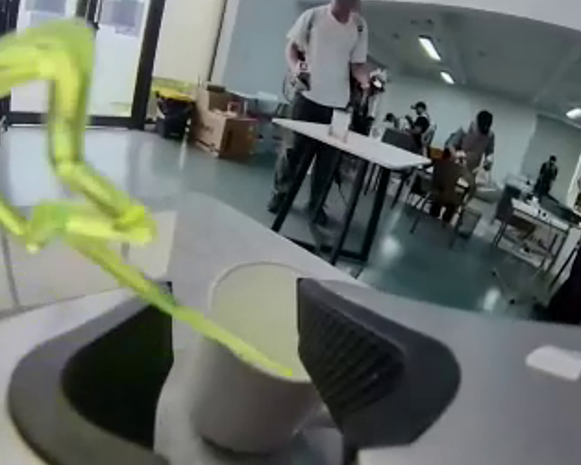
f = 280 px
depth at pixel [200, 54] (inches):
114.9
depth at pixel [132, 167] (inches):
78.8
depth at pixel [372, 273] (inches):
71.1
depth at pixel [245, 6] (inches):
106.6
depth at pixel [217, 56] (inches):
119.6
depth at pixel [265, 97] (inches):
127.5
